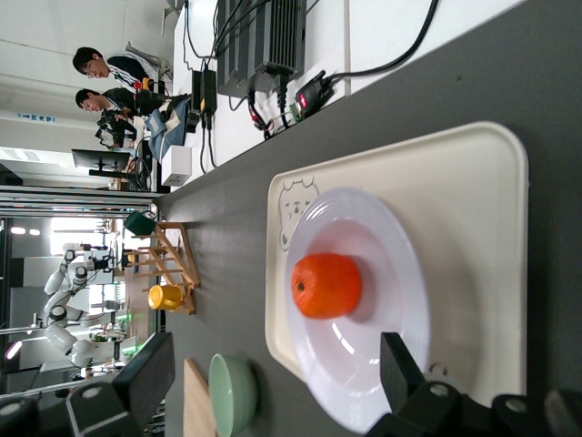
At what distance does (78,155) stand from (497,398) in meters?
2.648

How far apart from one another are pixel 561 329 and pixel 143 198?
4.671 feet

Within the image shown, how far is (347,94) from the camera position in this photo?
40.7cm

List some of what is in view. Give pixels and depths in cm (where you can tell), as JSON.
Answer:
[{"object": "orange", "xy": [326, 285], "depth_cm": 33.3}, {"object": "plate", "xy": [386, 264]}]

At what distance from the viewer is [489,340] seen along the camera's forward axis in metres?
0.238

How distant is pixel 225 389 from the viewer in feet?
2.011

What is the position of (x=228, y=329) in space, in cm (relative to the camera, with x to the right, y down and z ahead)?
(-13.5, 22.5, 72.3)

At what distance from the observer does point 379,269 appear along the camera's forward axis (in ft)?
1.112

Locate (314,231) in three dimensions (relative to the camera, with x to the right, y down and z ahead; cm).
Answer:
(2.2, 1.3, 38.3)

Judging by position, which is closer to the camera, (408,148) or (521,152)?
(521,152)

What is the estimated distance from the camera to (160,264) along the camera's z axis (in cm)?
110.7

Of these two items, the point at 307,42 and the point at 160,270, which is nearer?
the point at 307,42

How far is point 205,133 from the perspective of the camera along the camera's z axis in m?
0.952

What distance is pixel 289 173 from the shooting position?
477 mm

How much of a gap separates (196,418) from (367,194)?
0.828 meters

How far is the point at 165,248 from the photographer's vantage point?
3.427 feet

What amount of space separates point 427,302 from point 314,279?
11.5cm

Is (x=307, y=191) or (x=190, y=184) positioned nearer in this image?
(x=307, y=191)
